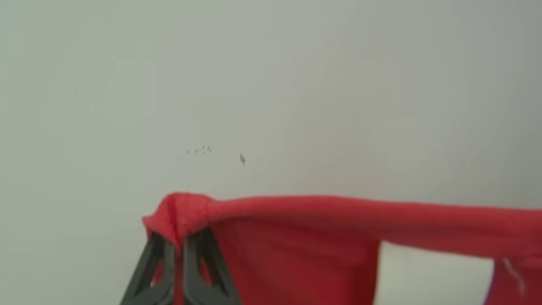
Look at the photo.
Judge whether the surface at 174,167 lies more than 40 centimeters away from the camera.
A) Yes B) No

B)

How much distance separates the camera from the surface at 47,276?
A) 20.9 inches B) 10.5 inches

B)

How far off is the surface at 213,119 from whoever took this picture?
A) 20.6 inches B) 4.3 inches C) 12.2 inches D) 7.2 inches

C)

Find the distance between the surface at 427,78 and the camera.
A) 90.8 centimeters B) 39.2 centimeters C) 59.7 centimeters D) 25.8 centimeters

B)

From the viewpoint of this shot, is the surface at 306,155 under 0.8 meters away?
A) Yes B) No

A)

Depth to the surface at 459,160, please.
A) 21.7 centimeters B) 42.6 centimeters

B)

